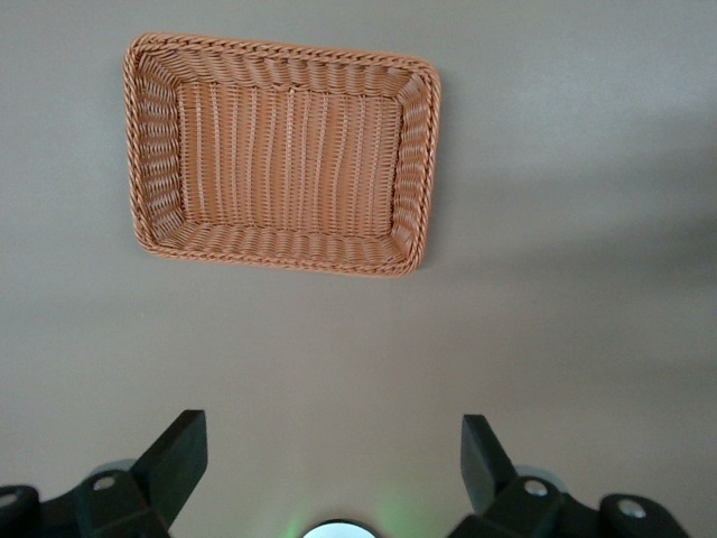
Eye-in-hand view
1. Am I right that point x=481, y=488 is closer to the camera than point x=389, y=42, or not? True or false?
True
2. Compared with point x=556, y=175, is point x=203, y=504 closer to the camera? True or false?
False
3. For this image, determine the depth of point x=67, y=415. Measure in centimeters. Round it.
64
